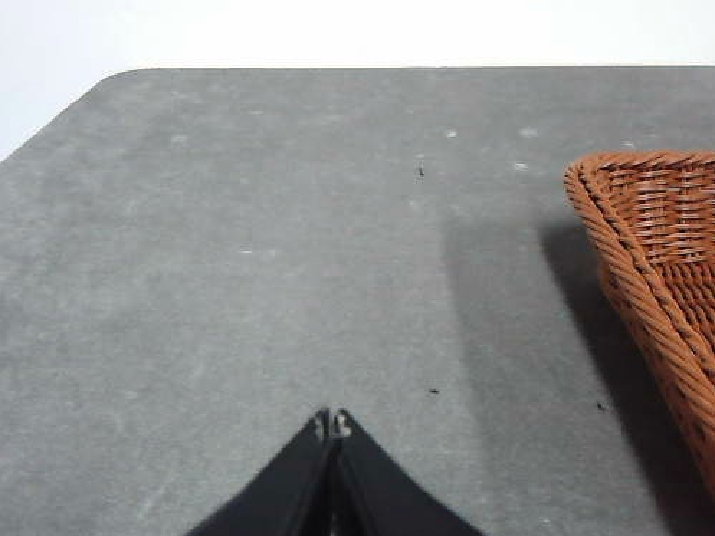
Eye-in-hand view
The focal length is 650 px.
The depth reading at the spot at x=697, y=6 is seventy-one centimetres.
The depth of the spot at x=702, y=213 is thirty-eight centimetres.
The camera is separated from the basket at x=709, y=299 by thirty-five centimetres.
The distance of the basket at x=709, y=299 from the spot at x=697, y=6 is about forty-nine centimetres.
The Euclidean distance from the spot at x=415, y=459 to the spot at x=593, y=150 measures thirty-six centimetres.
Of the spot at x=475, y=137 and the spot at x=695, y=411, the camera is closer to the spot at x=695, y=411.
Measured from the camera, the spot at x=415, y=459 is twenty-seven centimetres away.
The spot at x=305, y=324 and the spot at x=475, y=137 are twenty-nine centimetres apart.
